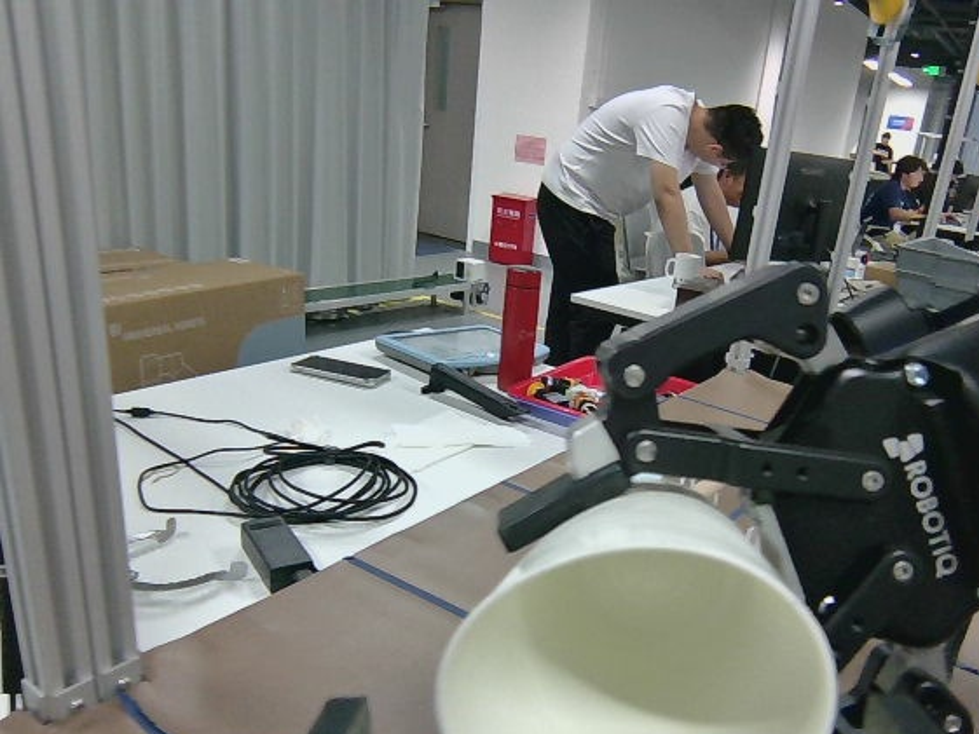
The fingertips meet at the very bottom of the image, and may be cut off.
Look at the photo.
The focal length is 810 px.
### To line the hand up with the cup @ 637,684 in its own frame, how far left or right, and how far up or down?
0.008 metres to the right, 0.024 metres down

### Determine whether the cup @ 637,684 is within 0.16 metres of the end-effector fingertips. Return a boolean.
True

